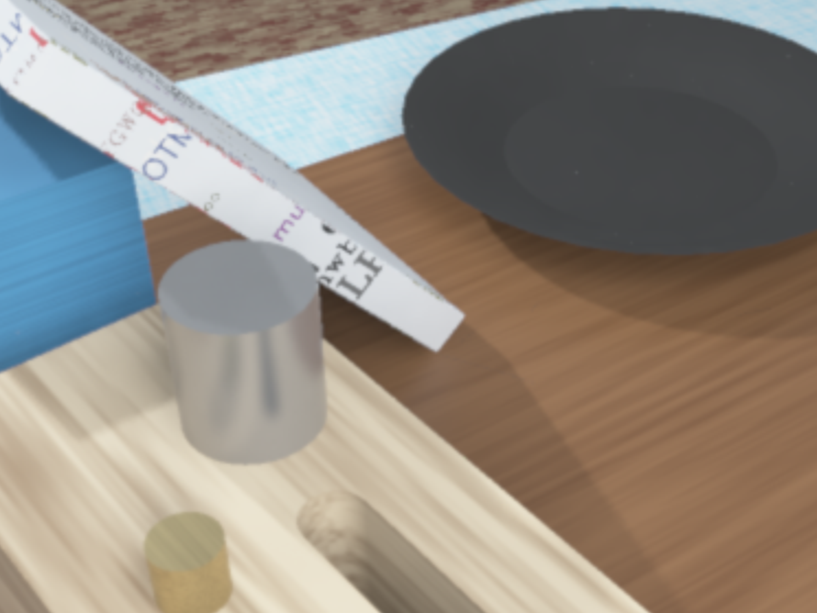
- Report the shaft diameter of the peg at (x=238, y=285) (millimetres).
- 41 millimetres
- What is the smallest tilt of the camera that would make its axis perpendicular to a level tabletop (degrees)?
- 52 degrees
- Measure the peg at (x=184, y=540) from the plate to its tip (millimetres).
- 18 millimetres
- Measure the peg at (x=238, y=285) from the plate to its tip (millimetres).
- 45 millimetres
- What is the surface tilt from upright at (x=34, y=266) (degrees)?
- 0 degrees
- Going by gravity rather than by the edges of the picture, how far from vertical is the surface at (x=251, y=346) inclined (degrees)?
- 0 degrees
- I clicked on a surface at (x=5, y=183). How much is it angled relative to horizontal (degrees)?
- 0 degrees
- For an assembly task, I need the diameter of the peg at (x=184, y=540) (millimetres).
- 19 millimetres
